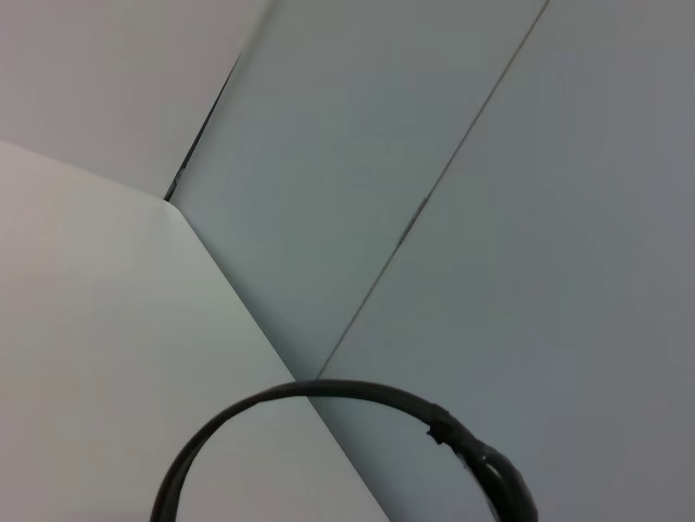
Q1. What's the range from the camera to the spot at pixel (329, 318)?
A1. 60 centimeters

Q2. How much distance separates the camera from the spot at pixel (38, 156)?
A2. 73 centimeters

Q3. Is the spot at pixel (415, 492) less than 24 centimeters out from the lens?
A3. No

Q4. how far past the spot at pixel (657, 276) is the spot at pixel (41, 158), depth-wise
A4. 34 centimeters

Q5. Can you tell if the spot at pixel (273, 419) is more than 21 centimeters away from the camera?
A5. Yes

Q6. how far away is the spot at pixel (273, 419) from the spot at pixel (637, 25)
A6. 38 centimeters

